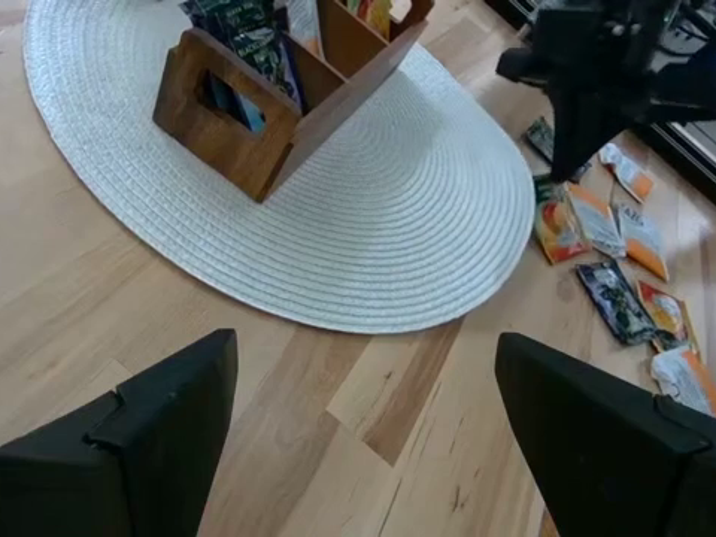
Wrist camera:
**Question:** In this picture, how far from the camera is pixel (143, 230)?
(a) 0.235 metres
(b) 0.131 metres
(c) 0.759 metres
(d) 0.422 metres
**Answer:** (a) 0.235 metres

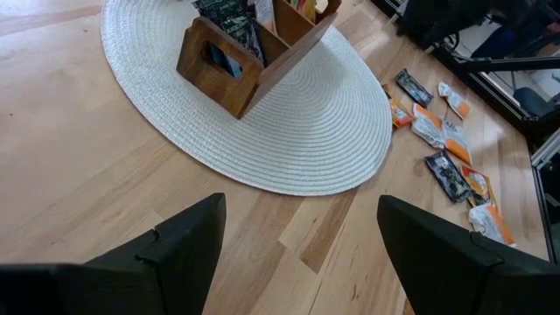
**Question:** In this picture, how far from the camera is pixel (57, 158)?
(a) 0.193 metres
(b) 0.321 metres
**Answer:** (a) 0.193 metres

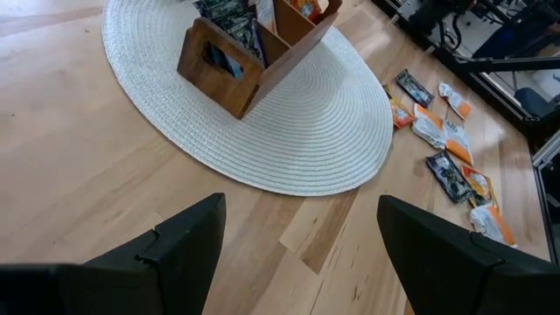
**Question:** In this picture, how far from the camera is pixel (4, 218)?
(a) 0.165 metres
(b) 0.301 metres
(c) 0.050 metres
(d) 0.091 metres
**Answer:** (a) 0.165 metres

